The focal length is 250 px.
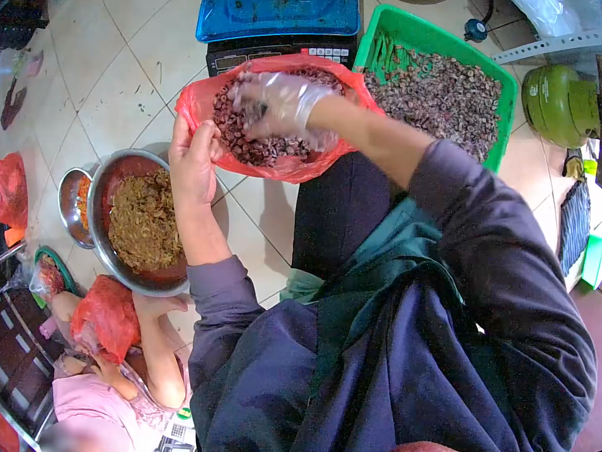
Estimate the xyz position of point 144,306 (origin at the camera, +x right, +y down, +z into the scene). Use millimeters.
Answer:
(-502, 251, 661)

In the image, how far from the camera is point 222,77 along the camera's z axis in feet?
1.11

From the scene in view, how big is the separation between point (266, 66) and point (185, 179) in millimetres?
219

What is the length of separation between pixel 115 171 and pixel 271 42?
0.51 meters

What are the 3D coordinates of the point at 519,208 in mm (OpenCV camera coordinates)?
(215, -19, 180)

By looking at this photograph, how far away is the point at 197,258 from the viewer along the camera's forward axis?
31.0 centimetres

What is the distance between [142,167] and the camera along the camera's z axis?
1.656 ft

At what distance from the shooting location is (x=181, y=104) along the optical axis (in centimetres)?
26.2

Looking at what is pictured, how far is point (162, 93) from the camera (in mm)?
541

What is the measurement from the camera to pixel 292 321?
0.884 feet

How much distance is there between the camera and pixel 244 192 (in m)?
0.61

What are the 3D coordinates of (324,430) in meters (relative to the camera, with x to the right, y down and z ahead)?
(0.018, 0.196, 0.183)

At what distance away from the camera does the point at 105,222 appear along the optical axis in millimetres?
556

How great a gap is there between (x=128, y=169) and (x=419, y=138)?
2.074ft

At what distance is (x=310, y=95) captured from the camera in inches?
10.58
